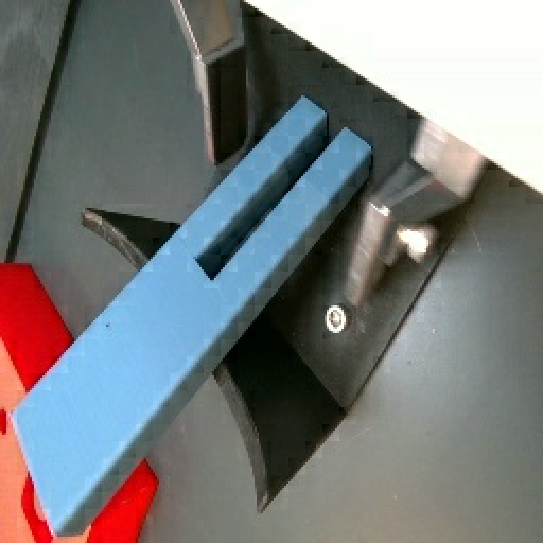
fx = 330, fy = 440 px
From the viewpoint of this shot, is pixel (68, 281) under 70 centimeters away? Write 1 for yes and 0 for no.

1

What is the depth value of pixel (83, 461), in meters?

0.106 meters

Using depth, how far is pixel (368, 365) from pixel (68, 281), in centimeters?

26.7 centimeters

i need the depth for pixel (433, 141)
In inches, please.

3.7 inches

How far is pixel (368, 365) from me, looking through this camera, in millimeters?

149 millimeters

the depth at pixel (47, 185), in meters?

0.315 meters

